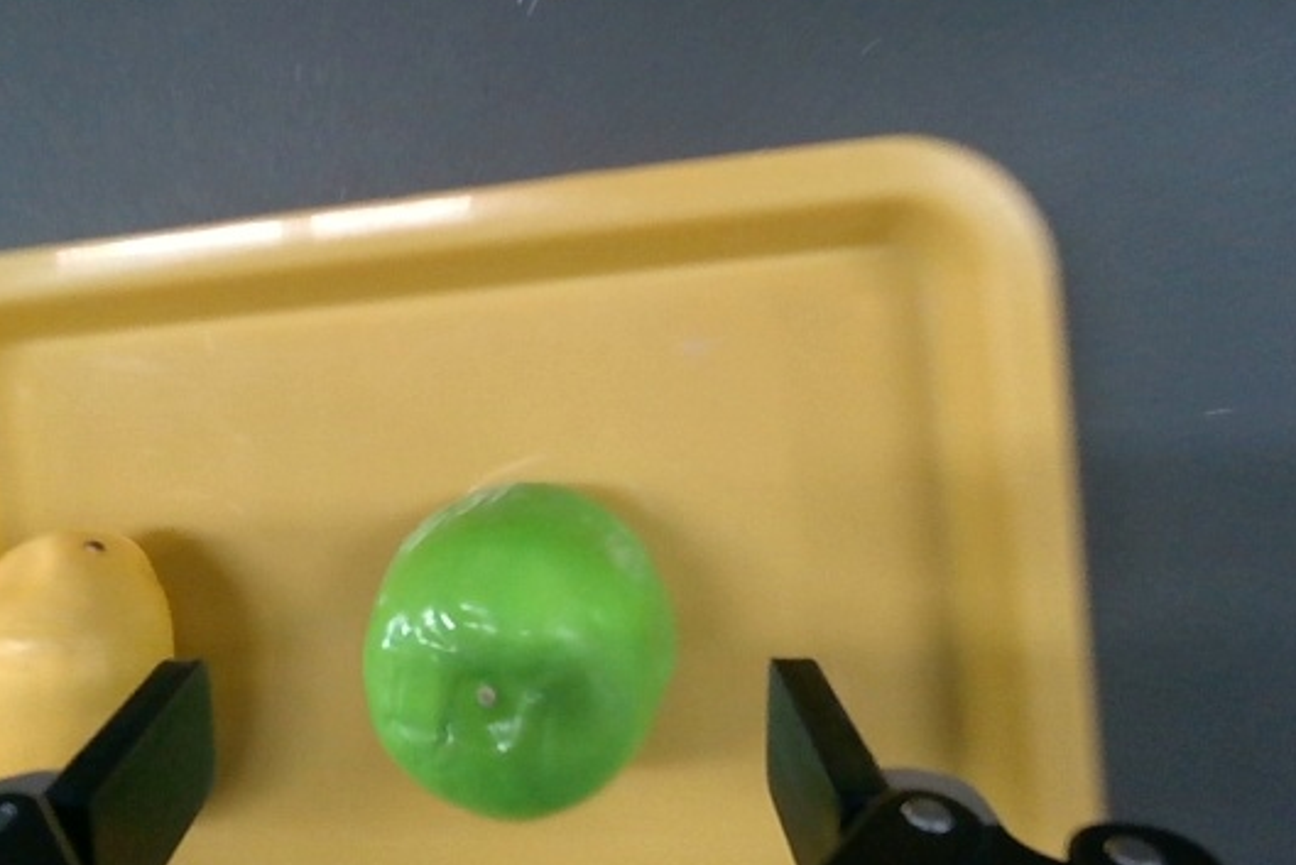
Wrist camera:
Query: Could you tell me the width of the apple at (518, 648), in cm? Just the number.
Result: 6.8
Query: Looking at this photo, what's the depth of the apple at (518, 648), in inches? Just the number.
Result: 7.7
